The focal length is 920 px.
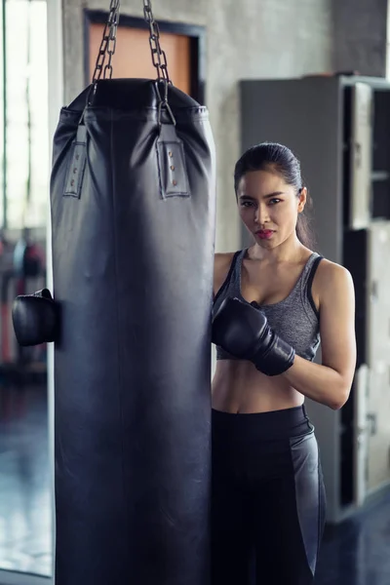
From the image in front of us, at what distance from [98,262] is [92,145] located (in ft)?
0.80

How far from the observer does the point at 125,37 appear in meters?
3.74

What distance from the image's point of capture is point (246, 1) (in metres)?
4.38

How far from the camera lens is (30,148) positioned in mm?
6414

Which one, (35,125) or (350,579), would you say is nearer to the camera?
(350,579)

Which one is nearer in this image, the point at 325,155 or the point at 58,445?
the point at 58,445

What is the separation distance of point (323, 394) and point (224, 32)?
260 cm

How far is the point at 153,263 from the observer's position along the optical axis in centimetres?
192

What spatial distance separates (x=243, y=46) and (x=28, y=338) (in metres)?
2.69

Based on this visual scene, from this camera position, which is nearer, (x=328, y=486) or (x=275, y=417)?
(x=275, y=417)

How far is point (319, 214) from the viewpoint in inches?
159

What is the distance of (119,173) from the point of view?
6.22 feet

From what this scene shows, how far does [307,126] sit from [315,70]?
1084 millimetres

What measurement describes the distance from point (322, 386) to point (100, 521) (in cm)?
57

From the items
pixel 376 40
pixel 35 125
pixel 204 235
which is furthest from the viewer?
pixel 35 125

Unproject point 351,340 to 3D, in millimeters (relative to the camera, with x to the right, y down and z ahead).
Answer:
(363, 112, 2139)

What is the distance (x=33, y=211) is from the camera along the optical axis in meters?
6.57

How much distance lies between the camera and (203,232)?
201cm

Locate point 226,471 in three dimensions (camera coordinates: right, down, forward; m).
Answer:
(0.07, 0.42, 2.18)

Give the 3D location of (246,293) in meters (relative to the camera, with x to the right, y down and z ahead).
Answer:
(0.13, 0.00, 2.28)

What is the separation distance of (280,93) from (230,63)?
0.31m

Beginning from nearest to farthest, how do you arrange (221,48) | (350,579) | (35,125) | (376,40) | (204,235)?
(204,235)
(350,579)
(221,48)
(376,40)
(35,125)

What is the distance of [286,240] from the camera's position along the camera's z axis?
229 centimetres
